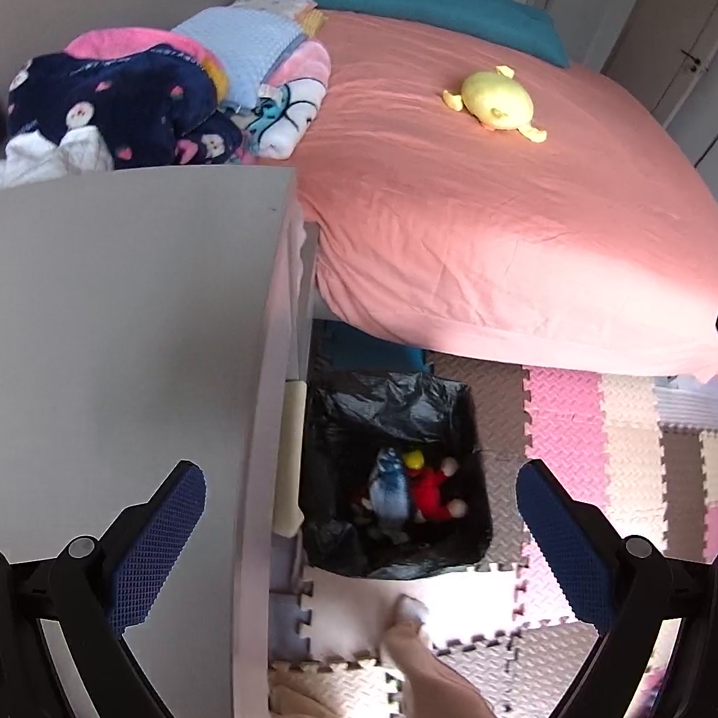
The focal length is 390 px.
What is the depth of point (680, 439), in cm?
101.6
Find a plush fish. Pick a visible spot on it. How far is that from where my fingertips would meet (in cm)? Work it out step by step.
Where the fingertips would meet: pixel (362, 468), depth ~ 13.1 cm
Plush fish: pixel (390, 492), depth ~ 74.0 cm
Ahead = object depth - fingertip depth = 74.0 - 13.1 = 60.9 cm
Right of the fingertips ~ 5.4 cm
Down from the fingertips ~ 21.2 cm
Distance = sqrt(ahead**2 + right**2 + down**2) = sqrt(60.9**2 + 5.4**2 + 21.2**2) = 64.7 cm
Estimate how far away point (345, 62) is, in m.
0.798
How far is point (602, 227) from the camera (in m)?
0.682
